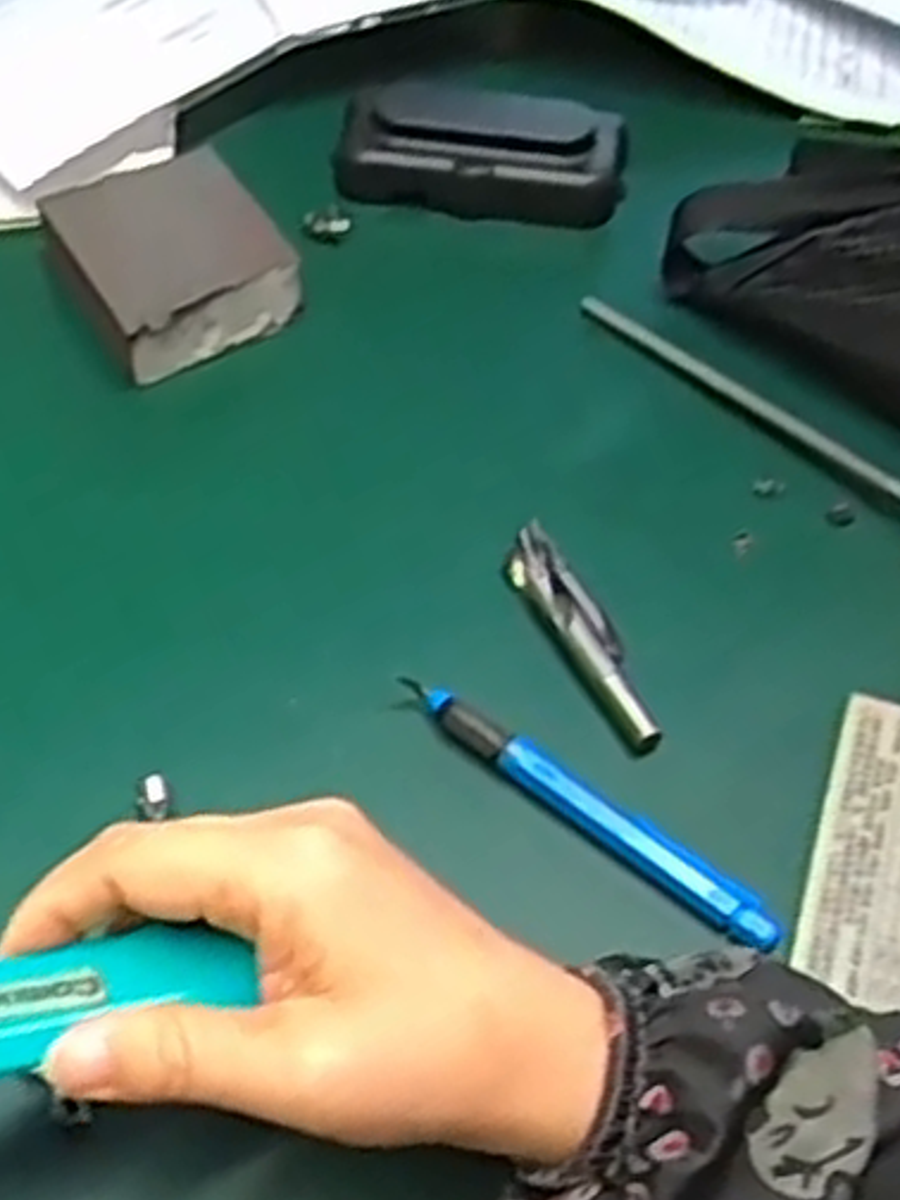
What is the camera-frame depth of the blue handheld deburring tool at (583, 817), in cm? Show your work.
Edges: (403, 685), (782, 941)
True span across the line of sight: about 12.5 cm
Span in pixels = sqrt((782 - 403)^2 + (941 - 685)^2) = 457 px
Focal length: about 1500 px
Distance = focal length * true span / span in pixels = 1500 * 12.5 / 457 = 41.0 cm
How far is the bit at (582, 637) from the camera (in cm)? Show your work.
Edges: (515, 538), (660, 742)
True span across the line of sight: about 7.4 cm
Span in pixels = sqrt((660 - 515)^2 + (742 - 538)^2) = 250 px
Distance = focal length * true span / span in pixels = 1500 * 7.4 / 250 = 44.4 cm
